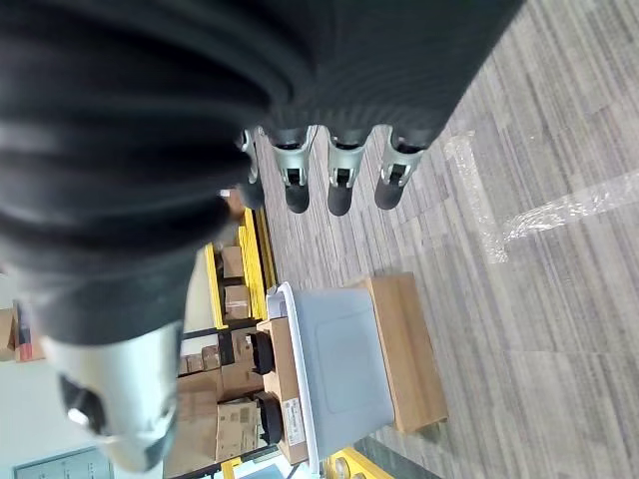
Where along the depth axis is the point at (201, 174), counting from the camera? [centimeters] roughly 6.3 centimeters
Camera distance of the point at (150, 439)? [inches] roughly 3.4 inches
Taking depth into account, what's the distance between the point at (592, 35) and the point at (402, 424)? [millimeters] roughly 1081 millimeters
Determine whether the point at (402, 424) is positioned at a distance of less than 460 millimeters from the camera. no
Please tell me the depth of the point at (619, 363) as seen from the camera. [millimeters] roughly 608 millimeters
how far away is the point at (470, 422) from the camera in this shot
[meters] roughly 0.972 meters
